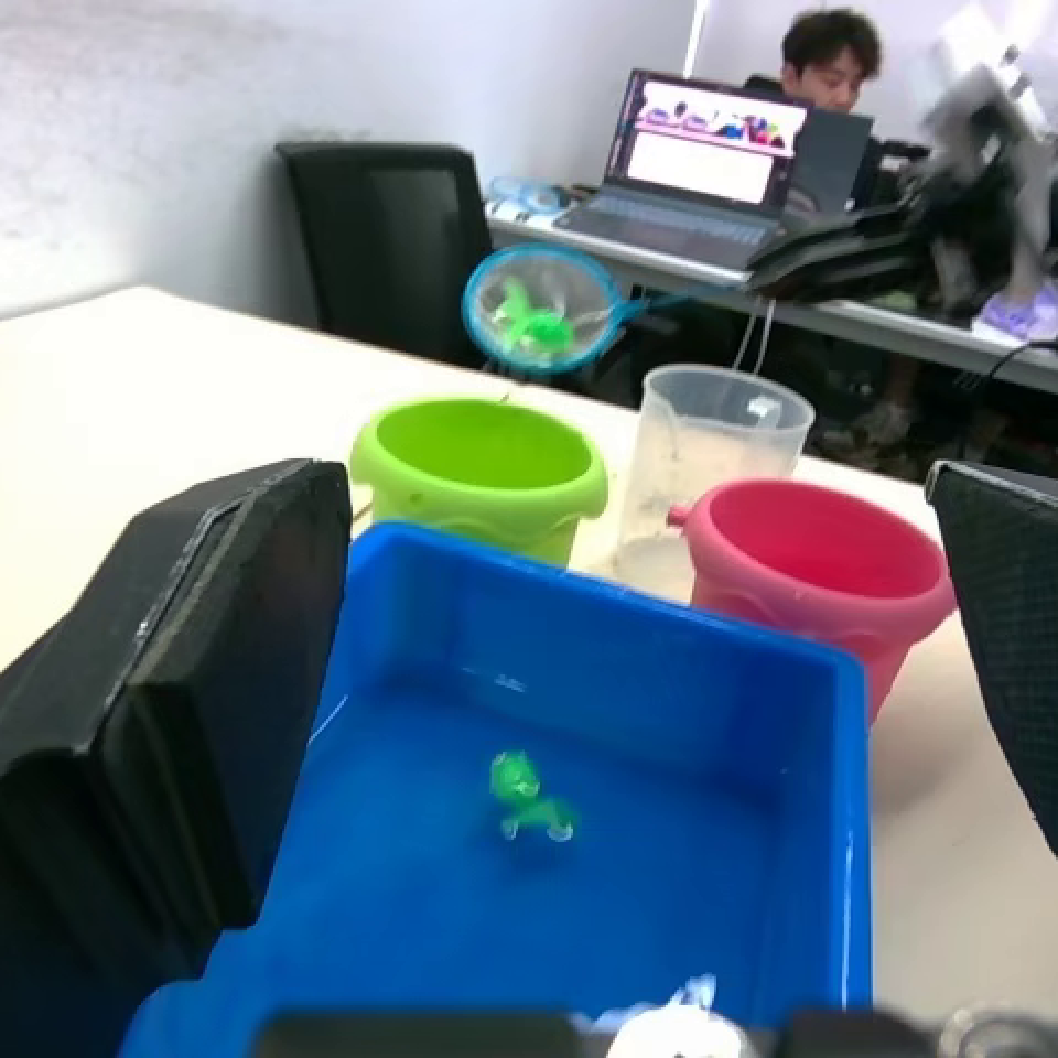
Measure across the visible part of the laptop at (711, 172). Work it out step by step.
Actual span ≈ 31.5 cm
Endpoints: (610, 148), (788, 190)
Span in pixels = √((788 - 610)² + (190 - 148)²) = 183 px
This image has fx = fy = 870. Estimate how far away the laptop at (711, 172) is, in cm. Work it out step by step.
Depth = focal length × actual span / span in pixels = 870 × 31.5 / 183 = 149.8 cm
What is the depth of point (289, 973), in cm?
23.1
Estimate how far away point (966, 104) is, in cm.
34.9
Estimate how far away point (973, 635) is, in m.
0.091
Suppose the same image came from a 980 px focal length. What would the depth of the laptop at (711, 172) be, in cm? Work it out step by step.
Depth = focal length × actual span / span in pixels = 980 × 31.5 / 183 = 168.7 cm
